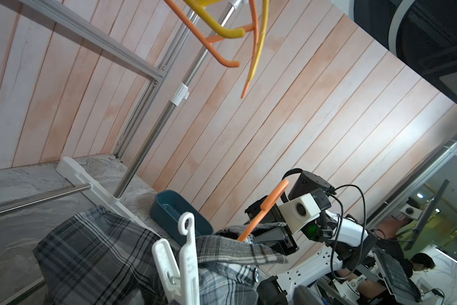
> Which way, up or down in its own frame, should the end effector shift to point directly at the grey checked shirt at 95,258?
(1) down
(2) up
1
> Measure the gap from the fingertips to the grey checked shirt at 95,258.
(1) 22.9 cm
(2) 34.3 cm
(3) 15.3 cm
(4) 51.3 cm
1
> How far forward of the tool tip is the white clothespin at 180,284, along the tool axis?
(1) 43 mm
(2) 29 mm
2
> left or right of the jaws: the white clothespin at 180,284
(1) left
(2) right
1
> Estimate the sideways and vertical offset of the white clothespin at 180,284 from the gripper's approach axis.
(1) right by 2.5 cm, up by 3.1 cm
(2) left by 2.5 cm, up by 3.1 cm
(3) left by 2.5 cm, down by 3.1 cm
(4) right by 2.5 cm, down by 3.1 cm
3
